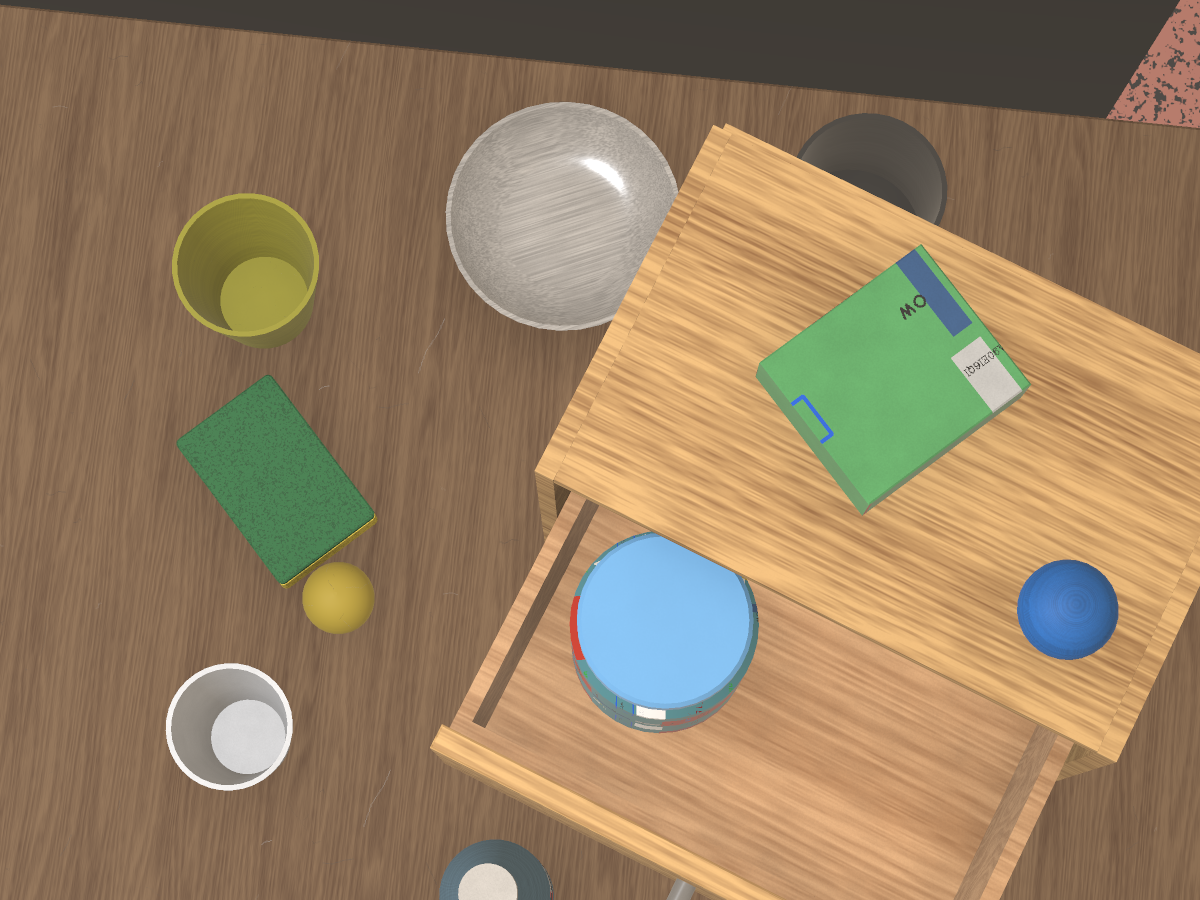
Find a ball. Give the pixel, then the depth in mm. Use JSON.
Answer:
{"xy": [338, 597], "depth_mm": 1610}

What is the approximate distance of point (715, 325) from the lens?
1.26 meters

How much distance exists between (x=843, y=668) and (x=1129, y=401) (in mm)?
210

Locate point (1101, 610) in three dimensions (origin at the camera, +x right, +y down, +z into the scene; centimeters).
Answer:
(21.8, 7.0, 119.4)

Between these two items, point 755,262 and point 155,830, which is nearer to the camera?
point 755,262

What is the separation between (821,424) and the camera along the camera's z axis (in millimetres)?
1216

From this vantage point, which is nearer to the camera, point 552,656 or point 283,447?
point 552,656

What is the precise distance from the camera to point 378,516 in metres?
1.66

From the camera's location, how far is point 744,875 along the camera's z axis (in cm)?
125.0

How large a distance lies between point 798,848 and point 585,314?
0.43m

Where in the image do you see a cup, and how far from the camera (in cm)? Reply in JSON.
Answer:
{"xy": [229, 726], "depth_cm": 163.5}

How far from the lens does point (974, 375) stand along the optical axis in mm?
1220

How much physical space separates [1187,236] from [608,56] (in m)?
0.85

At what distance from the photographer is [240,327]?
66.01 inches

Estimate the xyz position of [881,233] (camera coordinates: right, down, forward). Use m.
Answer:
(0.130, -0.100, 1.265)

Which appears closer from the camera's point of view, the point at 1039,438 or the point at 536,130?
the point at 1039,438

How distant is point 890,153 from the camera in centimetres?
164.2

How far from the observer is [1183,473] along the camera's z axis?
1246 mm

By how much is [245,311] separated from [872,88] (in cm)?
91.9
